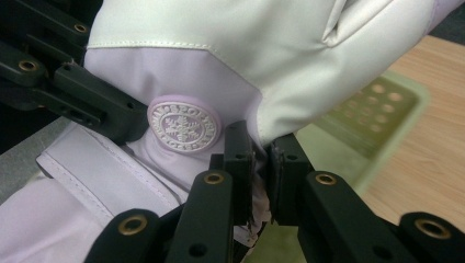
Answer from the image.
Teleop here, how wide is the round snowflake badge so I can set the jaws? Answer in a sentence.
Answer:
Measured across, the round snowflake badge comes to 26 mm.
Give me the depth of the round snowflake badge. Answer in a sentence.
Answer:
Measured from the camera, the round snowflake badge is 89 mm away.
